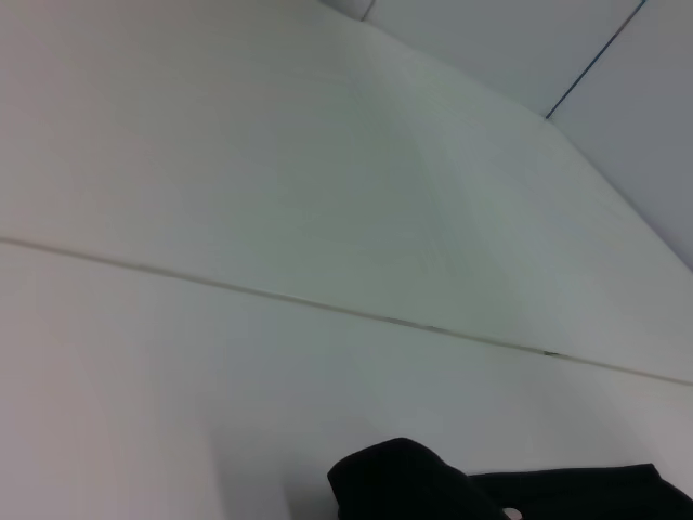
<question>Guess how far the surface at column 82, row 345 is from the lens.
[A] 236 mm
[B] 436 mm</question>
<answer>[A] 236 mm</answer>
<question>Between the surface at column 397, row 371 and the surface at column 101, row 273, which is nearer the lens?
[A] the surface at column 101, row 273
[B] the surface at column 397, row 371</question>
<answer>[A] the surface at column 101, row 273</answer>
<question>When you look at this photo, can you tell me which of the two, the surface at column 576, row 345 or the surface at column 28, row 358, is positioned farther away from the camera that took it?
[A] the surface at column 28, row 358
[B] the surface at column 576, row 345</question>
<answer>[B] the surface at column 576, row 345</answer>
<question>Measure how far the surface at column 512, row 72 and the surface at column 28, row 358 are from each other.
[A] 583 mm
[B] 868 mm</question>
<answer>[B] 868 mm</answer>
